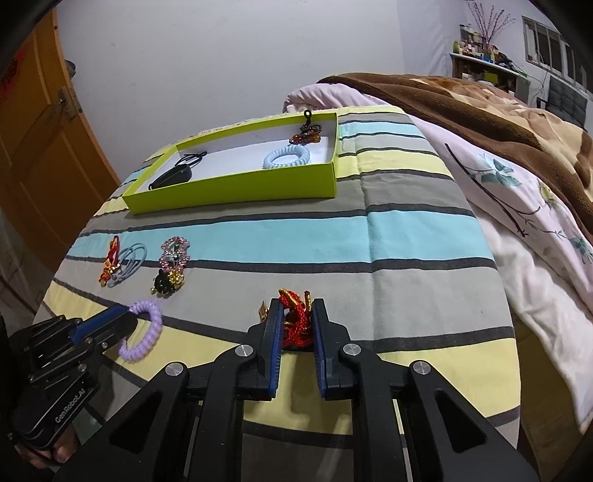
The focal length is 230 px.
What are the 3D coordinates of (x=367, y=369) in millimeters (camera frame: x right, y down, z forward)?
(24, 39, 65)

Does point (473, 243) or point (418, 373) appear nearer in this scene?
point (418, 373)

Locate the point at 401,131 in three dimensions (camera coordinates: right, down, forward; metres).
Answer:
(0.145, -0.159, 0.256)

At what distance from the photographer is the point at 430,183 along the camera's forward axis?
0.579 feet

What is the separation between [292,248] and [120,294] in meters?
0.172

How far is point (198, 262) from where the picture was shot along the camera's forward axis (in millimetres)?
175

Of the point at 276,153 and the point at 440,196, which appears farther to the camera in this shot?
the point at 276,153

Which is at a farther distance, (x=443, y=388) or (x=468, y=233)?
(x=468, y=233)

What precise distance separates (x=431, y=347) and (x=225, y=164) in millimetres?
302

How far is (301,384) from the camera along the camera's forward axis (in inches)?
4.06

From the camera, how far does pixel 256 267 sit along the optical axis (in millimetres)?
159

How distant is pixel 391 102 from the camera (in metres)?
0.446

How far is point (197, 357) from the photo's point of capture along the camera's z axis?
0.122 meters

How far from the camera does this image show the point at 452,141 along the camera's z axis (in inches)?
11.74

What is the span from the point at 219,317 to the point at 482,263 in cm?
18.3

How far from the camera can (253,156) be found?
0.921 ft

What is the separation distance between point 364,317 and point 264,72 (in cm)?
137.1
